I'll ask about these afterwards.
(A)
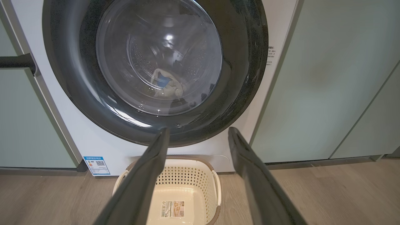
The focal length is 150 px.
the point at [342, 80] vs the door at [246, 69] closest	The door at [246, 69]
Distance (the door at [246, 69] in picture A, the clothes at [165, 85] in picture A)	0.216 meters
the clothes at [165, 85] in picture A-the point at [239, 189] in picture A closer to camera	The clothes at [165, 85] in picture A
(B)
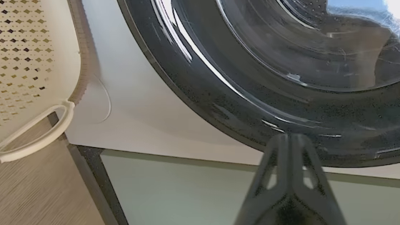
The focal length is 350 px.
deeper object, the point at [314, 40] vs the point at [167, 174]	The point at [167, 174]
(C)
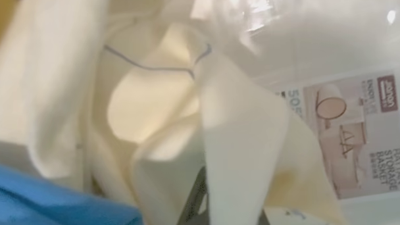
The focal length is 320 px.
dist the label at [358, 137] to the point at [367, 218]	0.040 meters
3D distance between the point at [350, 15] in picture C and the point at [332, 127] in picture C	0.050 meters
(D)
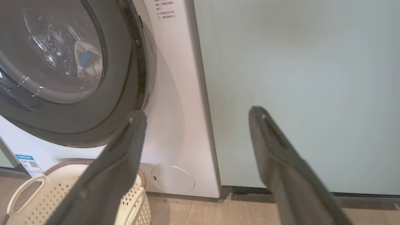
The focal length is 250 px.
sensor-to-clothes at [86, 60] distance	0.481 meters
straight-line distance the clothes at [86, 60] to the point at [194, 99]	0.226 meters
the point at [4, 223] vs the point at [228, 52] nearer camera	The point at [228, 52]
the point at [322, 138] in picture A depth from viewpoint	0.586 meters
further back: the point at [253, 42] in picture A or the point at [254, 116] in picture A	The point at [254, 116] in picture A
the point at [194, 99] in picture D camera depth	0.474 meters
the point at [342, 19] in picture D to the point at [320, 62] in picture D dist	0.070 meters
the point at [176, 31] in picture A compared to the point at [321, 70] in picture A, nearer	The point at [176, 31] in picture A
